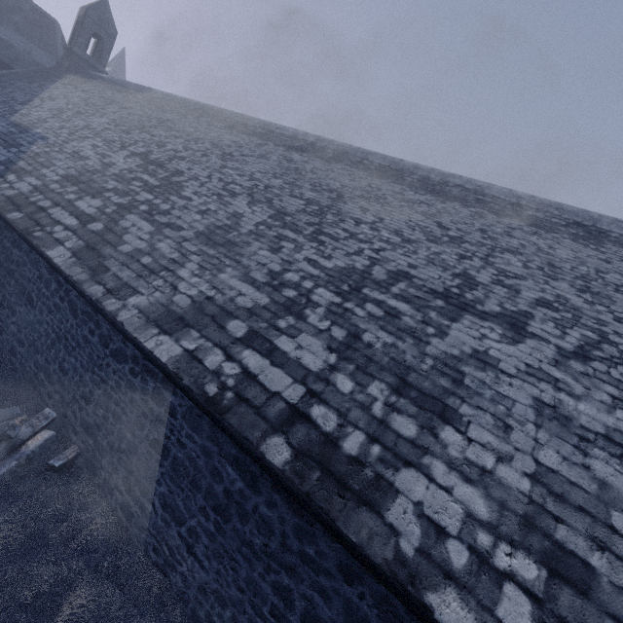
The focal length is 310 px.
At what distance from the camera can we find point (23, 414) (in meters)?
5.52

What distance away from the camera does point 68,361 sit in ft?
18.4

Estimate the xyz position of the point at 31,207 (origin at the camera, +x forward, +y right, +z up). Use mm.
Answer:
(7133, -6408, 2374)

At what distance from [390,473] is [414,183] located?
8.29 metres

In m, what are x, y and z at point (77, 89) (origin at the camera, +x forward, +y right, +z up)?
(15.27, -11.48, 10.91)

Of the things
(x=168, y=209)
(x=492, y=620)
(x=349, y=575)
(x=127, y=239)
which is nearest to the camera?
(x=492, y=620)

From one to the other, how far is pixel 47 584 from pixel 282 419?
329 centimetres

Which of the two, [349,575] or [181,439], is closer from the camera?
[349,575]

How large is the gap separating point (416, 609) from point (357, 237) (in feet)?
19.3

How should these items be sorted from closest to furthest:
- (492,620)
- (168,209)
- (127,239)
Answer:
(492,620) < (127,239) < (168,209)

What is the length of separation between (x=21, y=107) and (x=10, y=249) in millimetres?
10441

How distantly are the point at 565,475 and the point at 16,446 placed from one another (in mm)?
7443

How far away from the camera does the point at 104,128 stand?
11203mm

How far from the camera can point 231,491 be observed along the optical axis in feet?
12.5

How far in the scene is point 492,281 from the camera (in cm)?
577

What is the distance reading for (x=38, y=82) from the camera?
16109mm

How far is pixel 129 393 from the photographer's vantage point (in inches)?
189

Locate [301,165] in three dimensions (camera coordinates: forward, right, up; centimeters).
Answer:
(981, -32, 458)

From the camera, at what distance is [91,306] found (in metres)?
5.13

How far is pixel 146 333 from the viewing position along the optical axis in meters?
4.59

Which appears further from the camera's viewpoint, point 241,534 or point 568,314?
point 568,314

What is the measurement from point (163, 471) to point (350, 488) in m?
2.75
